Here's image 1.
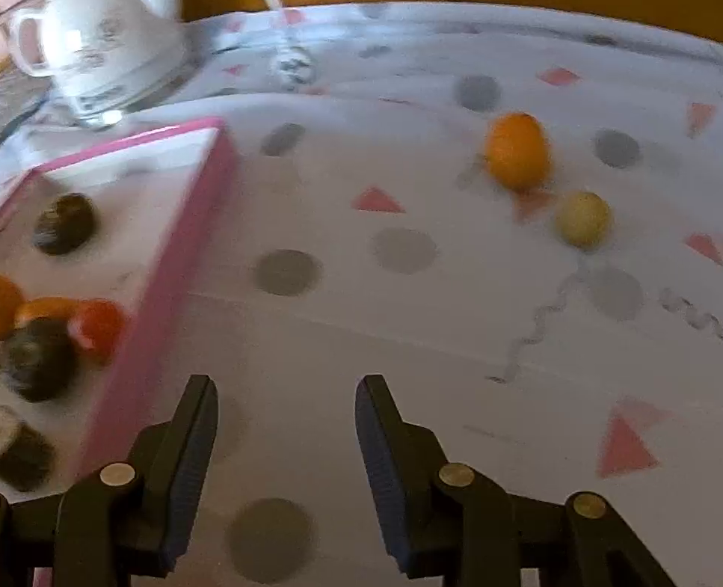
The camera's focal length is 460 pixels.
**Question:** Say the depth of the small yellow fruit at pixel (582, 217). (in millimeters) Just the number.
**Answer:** 198

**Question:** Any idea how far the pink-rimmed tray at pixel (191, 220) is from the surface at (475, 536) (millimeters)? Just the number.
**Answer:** 203

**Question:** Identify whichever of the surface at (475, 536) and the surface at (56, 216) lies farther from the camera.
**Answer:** surface at (56, 216)

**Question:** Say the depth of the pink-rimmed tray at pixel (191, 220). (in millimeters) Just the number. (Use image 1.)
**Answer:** 221

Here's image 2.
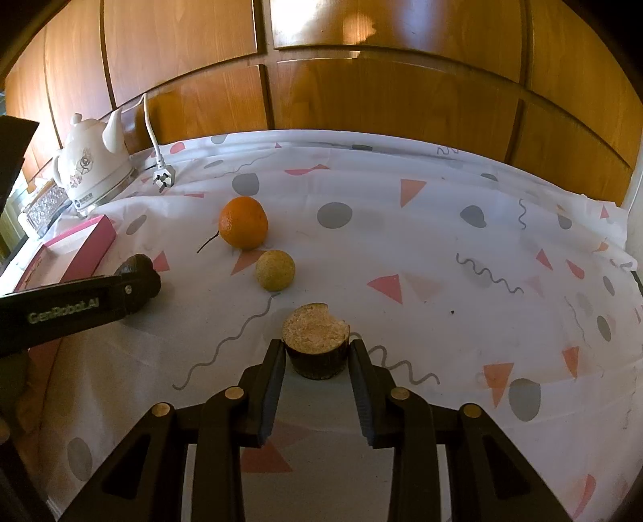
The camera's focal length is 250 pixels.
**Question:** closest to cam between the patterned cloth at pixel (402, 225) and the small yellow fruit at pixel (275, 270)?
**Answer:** small yellow fruit

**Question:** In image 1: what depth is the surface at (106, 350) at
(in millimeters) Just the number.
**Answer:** 180

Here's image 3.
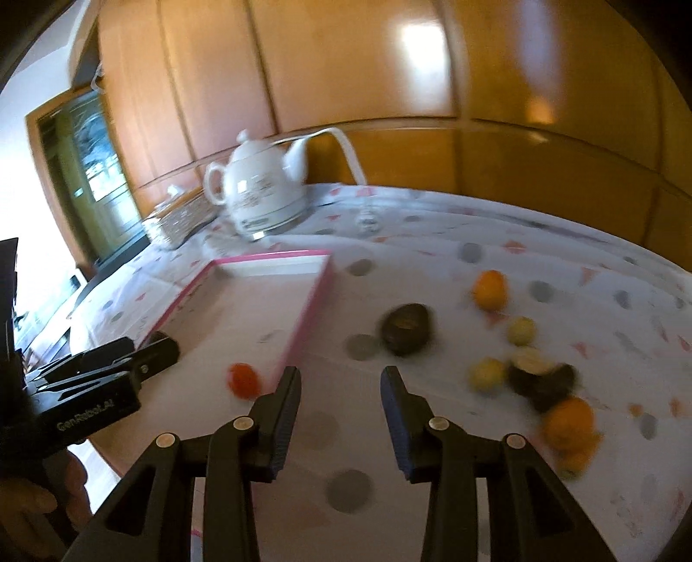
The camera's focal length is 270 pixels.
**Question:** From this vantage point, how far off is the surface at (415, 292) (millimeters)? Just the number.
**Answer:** 270

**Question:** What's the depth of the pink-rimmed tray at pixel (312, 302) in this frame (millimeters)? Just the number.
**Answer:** 246

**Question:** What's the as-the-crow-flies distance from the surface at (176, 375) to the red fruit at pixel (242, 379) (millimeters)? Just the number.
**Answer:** 104

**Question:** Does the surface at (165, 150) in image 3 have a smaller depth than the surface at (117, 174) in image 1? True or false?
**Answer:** False.

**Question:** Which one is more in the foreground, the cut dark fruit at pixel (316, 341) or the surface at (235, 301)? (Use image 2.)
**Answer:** cut dark fruit at pixel (316, 341)

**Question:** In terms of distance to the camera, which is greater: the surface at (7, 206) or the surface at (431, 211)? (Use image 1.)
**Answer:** surface at (7, 206)

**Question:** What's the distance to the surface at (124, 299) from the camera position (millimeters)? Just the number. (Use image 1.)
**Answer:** 217

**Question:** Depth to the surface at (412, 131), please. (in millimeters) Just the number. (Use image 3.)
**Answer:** 373

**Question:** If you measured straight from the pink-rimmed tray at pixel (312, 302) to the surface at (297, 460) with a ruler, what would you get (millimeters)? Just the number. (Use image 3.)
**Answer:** 139

